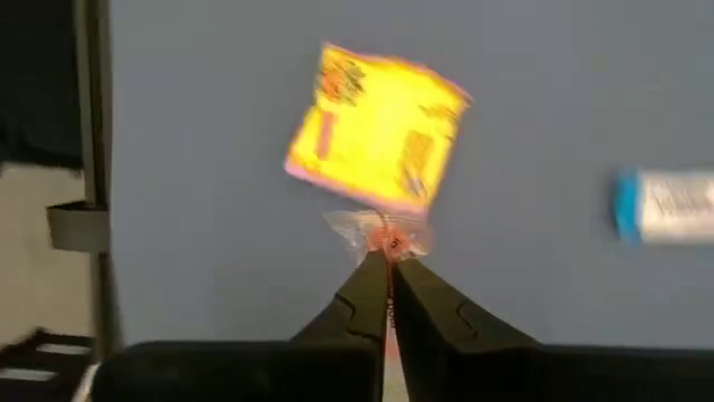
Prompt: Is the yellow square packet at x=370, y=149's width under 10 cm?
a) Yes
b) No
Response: a)

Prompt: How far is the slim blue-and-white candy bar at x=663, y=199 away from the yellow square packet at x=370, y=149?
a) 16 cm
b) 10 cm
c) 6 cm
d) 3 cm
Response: a)

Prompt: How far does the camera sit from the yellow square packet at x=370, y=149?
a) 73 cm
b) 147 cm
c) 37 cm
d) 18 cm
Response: d)

